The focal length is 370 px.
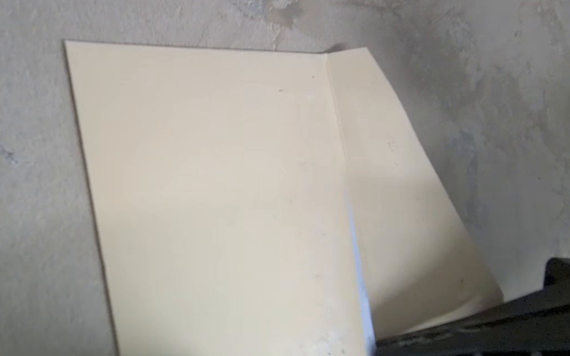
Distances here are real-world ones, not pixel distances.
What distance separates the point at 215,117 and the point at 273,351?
77 millimetres

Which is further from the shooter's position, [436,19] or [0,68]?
[436,19]

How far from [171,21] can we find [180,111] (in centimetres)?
2.9

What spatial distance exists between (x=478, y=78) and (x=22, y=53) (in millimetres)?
265

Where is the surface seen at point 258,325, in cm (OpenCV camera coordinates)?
(-1.0, 4.6, 12.4)

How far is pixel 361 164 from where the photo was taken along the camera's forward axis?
17.7 centimetres

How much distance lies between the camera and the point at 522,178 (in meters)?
0.295

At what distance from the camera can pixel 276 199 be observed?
13.9 centimetres

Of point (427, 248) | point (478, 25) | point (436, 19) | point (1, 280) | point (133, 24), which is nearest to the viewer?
point (1, 280)

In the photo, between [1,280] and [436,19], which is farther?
[436,19]

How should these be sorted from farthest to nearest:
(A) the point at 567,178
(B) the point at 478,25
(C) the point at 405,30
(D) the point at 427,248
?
(A) the point at 567,178, (B) the point at 478,25, (C) the point at 405,30, (D) the point at 427,248

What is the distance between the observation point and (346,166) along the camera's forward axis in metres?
0.170

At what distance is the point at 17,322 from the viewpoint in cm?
7.4

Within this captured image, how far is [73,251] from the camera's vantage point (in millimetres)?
86

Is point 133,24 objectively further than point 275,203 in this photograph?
No

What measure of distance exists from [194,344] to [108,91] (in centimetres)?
7.5

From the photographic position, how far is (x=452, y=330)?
0.155 m

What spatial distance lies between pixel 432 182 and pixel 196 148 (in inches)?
5.35

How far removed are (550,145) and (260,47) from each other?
28.1 cm

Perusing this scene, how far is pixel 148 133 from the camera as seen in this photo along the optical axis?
107 mm

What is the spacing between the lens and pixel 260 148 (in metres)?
0.137

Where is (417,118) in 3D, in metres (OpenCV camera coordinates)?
(0.064, -0.028, 0.216)

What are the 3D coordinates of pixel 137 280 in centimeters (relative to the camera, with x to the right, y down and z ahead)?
(-4.1, 2.7, 9.7)
